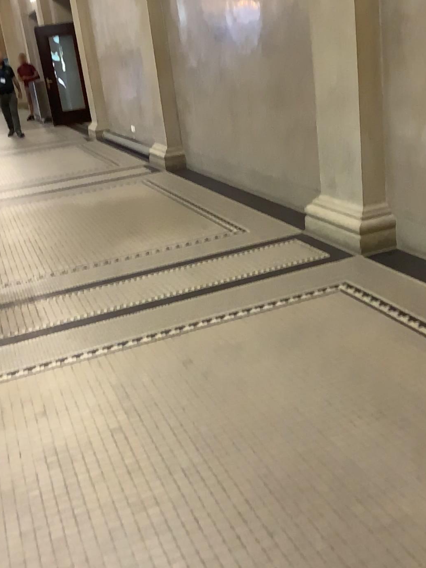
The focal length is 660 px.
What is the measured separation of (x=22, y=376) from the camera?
3.23m

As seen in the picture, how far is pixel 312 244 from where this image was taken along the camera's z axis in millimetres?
4736

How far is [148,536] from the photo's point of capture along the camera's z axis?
2.07m

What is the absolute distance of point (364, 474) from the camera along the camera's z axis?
87.5 inches

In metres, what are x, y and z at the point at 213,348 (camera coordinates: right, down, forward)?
(0.00, 0.32, 3.27)

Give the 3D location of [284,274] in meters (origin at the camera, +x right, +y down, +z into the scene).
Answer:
(0.45, -0.06, 4.18)

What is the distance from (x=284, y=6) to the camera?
4603 mm

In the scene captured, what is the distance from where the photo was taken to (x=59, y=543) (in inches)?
82.2

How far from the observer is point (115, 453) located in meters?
2.51

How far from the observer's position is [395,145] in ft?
13.5

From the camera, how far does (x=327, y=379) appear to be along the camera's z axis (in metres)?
2.84

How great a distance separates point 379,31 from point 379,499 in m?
2.91

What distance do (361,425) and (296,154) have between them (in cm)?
287

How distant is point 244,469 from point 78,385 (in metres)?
1.07

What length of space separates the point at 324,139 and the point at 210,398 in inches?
92.7

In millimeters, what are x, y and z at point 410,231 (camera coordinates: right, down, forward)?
(1249, -330, 4161)

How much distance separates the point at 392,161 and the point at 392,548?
283cm

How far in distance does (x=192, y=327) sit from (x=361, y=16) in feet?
6.91
